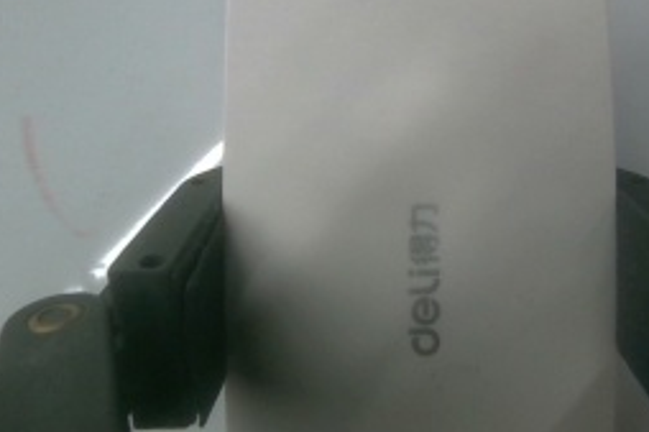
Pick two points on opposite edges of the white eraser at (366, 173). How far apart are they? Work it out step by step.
Physical size: about 6.3 cm
Edge pixels: (223, 173), (614, 173)
Apparent size = 614 - 223 = 391 px
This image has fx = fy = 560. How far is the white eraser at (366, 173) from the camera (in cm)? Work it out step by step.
Distance from the camera = focal length * physical size / apparent size = 560 * 6.3 / 391 = 9.0 cm
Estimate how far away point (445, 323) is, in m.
0.087
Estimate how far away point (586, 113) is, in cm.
9.0
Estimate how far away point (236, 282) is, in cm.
8.7
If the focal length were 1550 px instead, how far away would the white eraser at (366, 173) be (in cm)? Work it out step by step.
Distance from the camera = focal length * physical size / apparent size = 1550 * 6.3 / 391 = 25.0 cm
